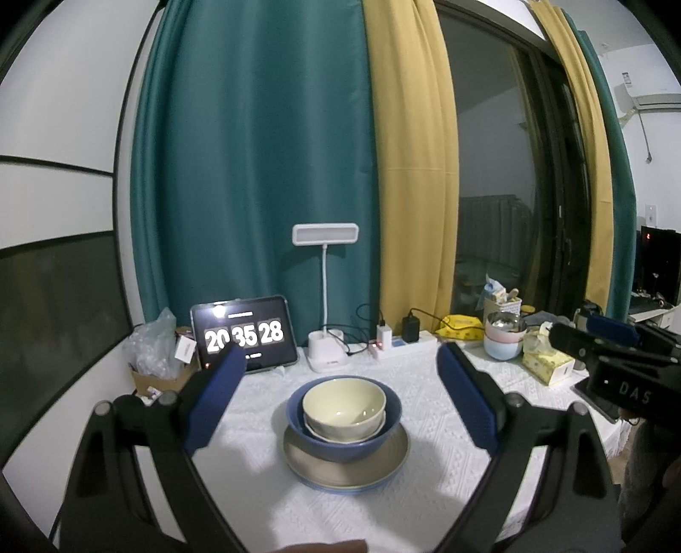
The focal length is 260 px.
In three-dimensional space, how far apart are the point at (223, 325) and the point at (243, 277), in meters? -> approx 0.143 meters
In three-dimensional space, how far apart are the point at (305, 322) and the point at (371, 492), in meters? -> approx 0.475 meters
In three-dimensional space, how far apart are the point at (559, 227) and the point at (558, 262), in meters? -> approx 0.171 meters
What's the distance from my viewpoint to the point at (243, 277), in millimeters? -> It's about 650 millimeters away.
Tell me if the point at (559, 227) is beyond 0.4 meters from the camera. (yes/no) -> yes
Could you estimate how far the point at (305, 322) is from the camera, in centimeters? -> The point at (305, 322) sits about 68.7 centimeters away.
